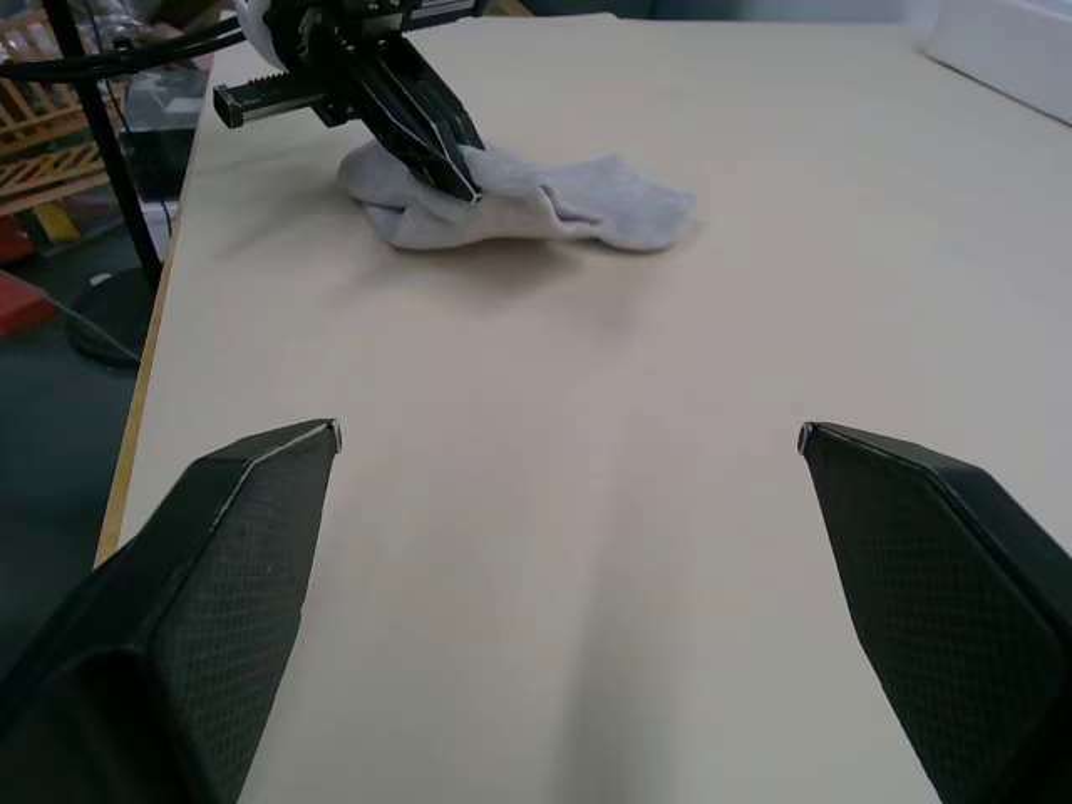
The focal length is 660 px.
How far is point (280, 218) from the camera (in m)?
0.325
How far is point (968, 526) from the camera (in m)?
0.065
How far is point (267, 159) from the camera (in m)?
0.379
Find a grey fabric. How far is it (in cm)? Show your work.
Pixel: (597, 200)
Opposite edges: (351, 194), (693, 204)
Size in pixels = √((693 - 351)² + (204 - 194)²) = 342 px
Physical size ≈ 17.4 cm
Depth = focal length × physical size / size in pixels = 660 × 17.4 / 342 = 33.6 cm
